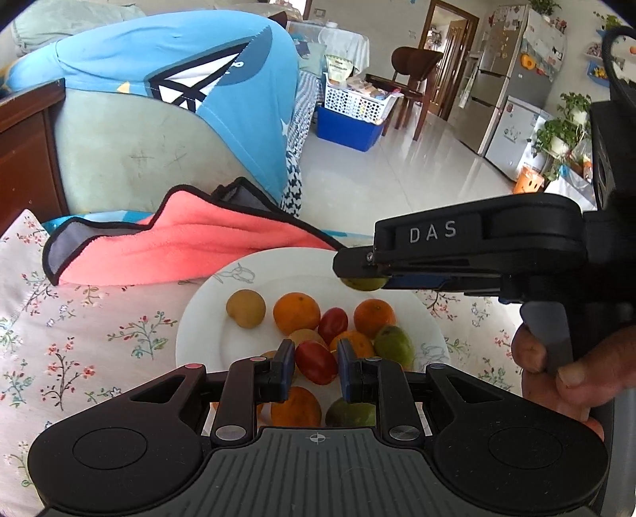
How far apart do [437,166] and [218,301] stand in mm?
1898

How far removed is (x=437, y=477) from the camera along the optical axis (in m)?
0.045

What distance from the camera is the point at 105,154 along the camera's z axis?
26.7 cm

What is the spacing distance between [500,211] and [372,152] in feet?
5.637

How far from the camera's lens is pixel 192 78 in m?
0.225

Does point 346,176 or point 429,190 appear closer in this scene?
point 346,176

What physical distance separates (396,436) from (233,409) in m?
0.041

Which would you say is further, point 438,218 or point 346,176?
point 346,176

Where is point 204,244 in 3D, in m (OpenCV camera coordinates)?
(-0.102, -0.027, 0.249)

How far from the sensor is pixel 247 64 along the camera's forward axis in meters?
0.225

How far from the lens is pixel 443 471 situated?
0.045 meters

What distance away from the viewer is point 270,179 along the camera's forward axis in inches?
12.47

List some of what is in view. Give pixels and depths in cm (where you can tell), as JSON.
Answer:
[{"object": "green round fruit", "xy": [364, 283]}, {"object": "red cherry tomato", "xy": [333, 324], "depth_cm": 21.2}, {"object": "white plate", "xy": [199, 318], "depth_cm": 20.1}, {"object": "blue cushion", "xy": [179, 80], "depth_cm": 22.4}, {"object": "yellowish fruit", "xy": [245, 308], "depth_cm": 20.5}]

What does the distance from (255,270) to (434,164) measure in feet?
6.149

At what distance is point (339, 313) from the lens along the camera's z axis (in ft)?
0.722

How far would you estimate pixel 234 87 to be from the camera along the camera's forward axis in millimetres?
238

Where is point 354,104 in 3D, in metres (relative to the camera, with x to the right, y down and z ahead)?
(0.192, -0.926, 1.413)

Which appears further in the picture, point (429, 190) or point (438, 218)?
point (429, 190)
